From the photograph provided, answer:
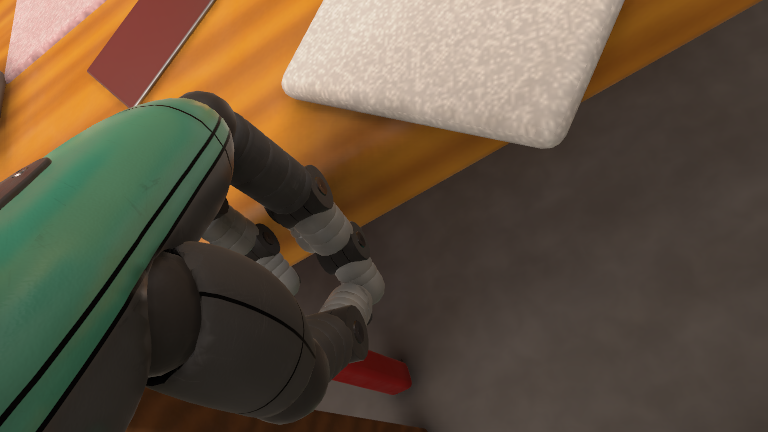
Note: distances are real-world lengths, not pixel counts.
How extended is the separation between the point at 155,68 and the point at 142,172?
247 millimetres

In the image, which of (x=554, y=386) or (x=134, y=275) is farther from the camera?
(x=554, y=386)

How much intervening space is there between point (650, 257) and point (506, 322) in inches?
9.92

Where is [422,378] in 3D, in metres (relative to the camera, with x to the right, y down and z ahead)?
(0.068, 0.289, 0.985)

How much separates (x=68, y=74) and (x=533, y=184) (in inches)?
31.84

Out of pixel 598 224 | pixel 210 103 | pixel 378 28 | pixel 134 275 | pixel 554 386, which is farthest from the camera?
pixel 598 224

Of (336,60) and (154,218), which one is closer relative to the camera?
(154,218)

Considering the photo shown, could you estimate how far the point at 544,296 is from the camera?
93.3cm

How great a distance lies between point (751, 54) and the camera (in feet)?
3.004

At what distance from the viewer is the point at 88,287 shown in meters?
0.080

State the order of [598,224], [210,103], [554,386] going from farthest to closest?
[598,224] → [554,386] → [210,103]

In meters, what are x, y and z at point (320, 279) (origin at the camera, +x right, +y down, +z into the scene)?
(-0.136, 0.136, 1.184)

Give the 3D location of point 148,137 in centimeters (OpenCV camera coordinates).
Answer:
(-4.6, -1.5, 10.9)

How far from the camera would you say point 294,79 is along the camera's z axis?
0.769 ft

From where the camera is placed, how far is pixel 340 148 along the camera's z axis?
0.738ft

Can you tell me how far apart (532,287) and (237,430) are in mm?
570

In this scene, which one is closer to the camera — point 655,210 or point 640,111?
point 655,210

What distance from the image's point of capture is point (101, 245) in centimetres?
8.5

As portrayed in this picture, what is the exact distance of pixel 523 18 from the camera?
0.608 feet

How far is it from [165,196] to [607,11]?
0.476 ft

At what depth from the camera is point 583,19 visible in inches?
6.84

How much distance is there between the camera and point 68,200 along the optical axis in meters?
0.089
